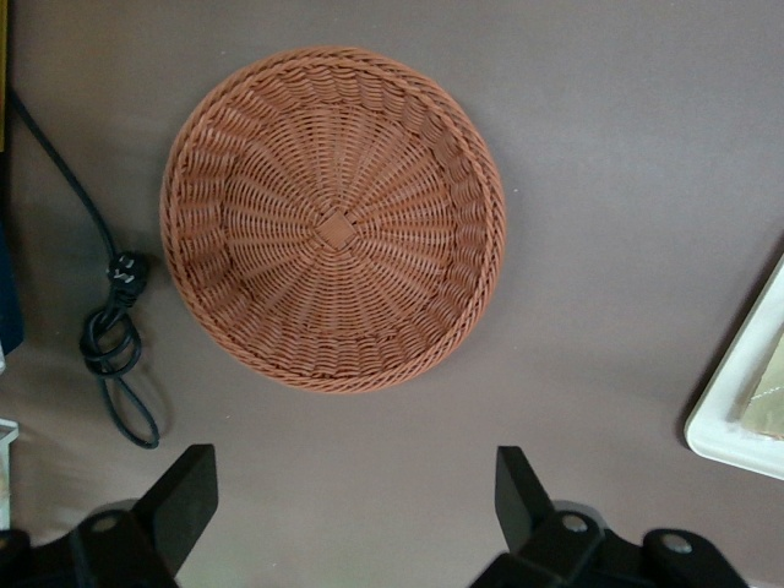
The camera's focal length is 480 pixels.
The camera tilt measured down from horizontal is 73 degrees.
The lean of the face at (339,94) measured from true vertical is 35 degrees.
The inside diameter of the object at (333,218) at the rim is 273 millimetres.
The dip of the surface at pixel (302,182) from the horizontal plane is 3 degrees.
